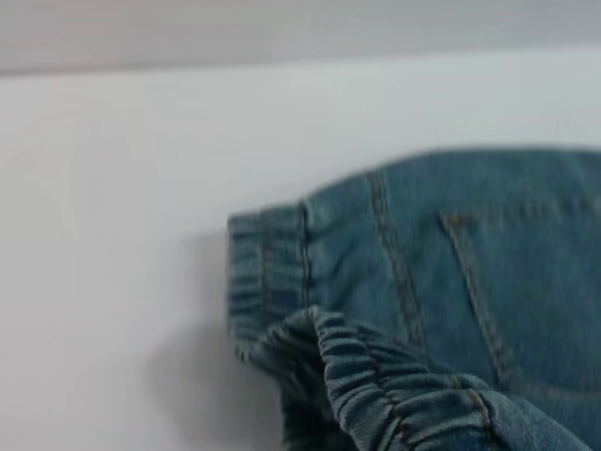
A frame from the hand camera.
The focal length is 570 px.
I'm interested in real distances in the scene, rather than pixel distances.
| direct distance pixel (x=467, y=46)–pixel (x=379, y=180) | 16.8 centimeters |
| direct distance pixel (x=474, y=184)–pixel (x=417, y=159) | 3.9 centimeters |
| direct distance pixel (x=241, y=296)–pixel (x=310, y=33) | 21.1 centimeters |
